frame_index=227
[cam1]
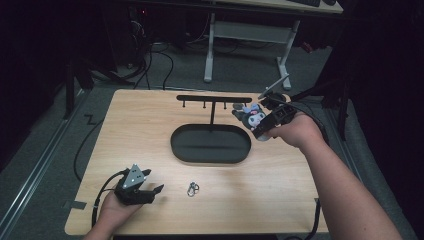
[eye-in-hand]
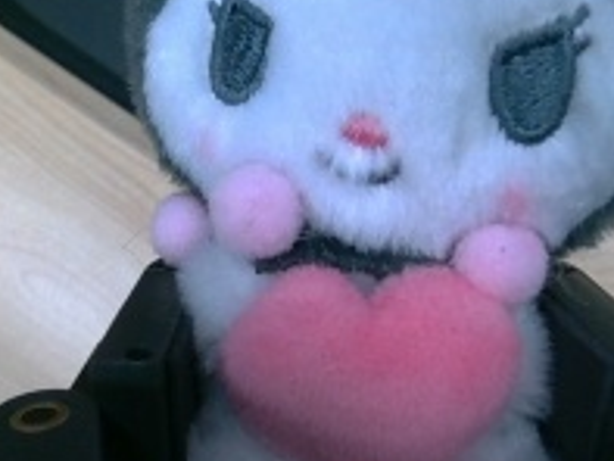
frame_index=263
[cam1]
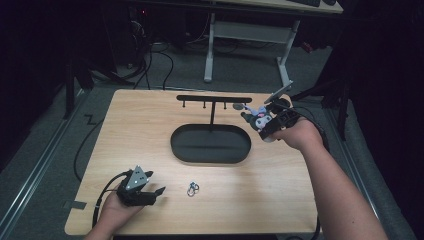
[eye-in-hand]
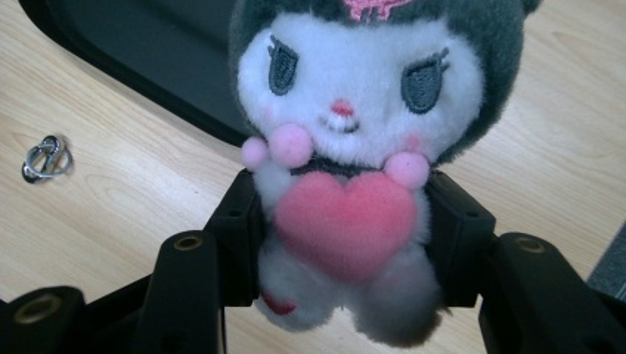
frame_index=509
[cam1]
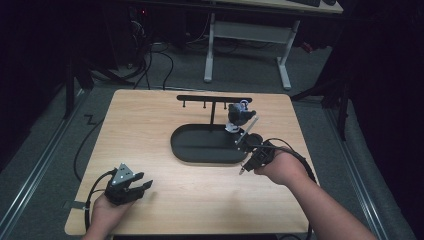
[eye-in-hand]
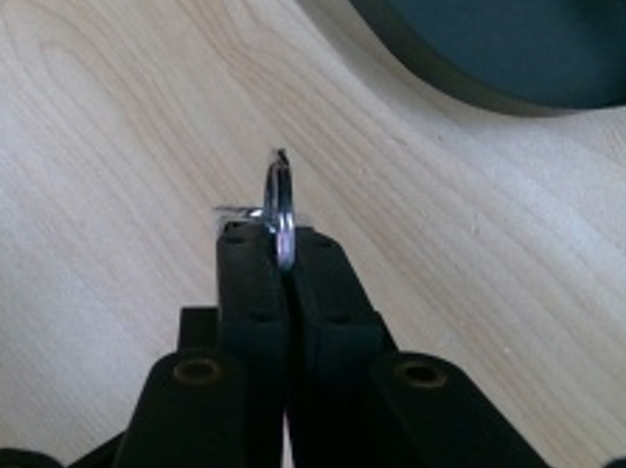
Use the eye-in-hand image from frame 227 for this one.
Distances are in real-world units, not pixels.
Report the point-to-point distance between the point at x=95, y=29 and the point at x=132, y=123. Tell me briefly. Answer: Approximately 4.5 centimeters.
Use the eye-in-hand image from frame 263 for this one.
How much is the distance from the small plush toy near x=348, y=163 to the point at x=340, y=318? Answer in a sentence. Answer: It comes to 22.7 centimeters.
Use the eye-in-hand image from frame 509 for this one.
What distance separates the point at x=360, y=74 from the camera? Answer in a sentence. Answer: I'd say 22.2 centimeters.
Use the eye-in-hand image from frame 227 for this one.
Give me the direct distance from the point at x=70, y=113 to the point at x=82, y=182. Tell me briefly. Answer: Somewhere around 3.2 centimeters.
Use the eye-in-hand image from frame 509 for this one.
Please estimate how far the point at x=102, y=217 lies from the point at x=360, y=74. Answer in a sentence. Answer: I get 10.5 centimeters.
